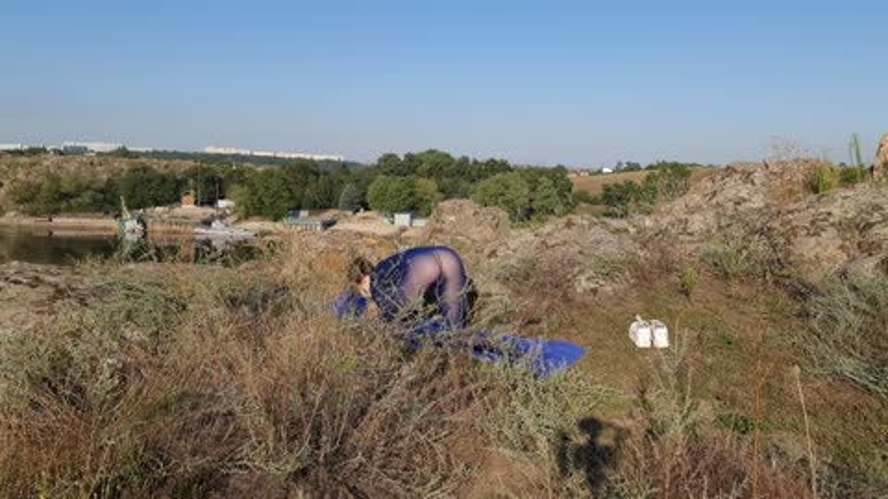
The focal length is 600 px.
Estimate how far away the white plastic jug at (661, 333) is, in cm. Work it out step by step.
Edge pixels: (658, 319), (660, 348)
True span ≈ 22.9 cm
Span in pixels = √((660 - 658)² + (348 - 319)²) = 29 px
Depth = focal length · true span / span in pixels = 600 · 22.9 / 29 = 473.8 cm
